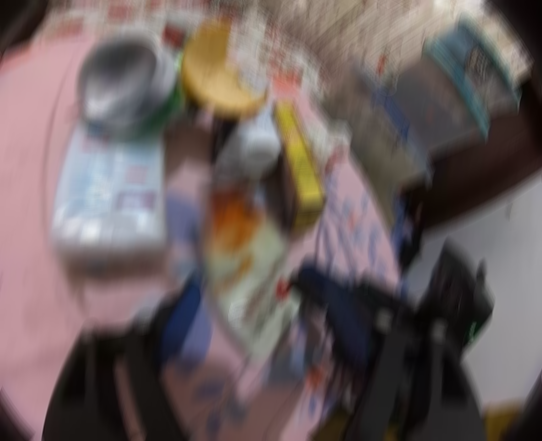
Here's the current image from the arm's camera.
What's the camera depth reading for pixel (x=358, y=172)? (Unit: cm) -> 42.3 cm.
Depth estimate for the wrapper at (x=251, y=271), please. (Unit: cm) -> 14.6 cm.
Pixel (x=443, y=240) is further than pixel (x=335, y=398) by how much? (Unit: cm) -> 77.2 cm.
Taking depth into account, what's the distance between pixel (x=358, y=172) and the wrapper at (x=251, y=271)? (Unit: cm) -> 38.5 cm.
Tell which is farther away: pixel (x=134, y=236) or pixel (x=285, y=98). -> Pixel (x=285, y=98).
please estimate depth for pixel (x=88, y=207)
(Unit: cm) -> 6.5 cm.
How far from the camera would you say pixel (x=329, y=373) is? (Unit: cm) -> 16.4 cm.
